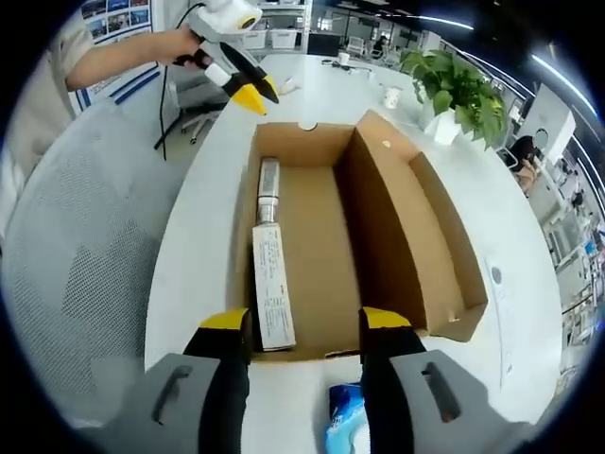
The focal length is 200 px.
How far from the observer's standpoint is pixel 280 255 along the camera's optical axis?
182 millimetres

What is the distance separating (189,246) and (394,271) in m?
0.260

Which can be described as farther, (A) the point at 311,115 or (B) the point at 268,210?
(A) the point at 311,115

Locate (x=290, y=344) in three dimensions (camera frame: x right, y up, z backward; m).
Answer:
(-0.010, -0.097, -0.139)

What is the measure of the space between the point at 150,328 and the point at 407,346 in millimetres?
279

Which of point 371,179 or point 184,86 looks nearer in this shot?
point 371,179

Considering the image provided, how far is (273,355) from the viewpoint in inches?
5.01

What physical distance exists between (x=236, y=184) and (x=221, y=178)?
0.035 metres

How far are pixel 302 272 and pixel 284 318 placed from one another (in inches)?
3.53

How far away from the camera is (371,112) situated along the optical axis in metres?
0.264

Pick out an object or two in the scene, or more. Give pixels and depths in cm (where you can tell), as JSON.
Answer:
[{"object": "silvery tube", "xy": [267, 189], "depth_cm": 26.8}, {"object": "blue soft pack", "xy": [347, 425]}, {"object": "shoe box", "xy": [331, 246], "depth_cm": 26.0}]

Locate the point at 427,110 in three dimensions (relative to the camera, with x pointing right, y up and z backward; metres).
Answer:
(0.381, 0.347, -0.448)

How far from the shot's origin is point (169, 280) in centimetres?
21.6

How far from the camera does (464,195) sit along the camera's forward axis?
1.170ft

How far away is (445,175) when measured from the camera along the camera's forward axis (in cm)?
38.6

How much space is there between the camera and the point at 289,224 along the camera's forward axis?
0.273m

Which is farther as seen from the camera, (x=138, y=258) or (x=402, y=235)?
(x=138, y=258)

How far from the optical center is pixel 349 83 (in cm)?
68.6
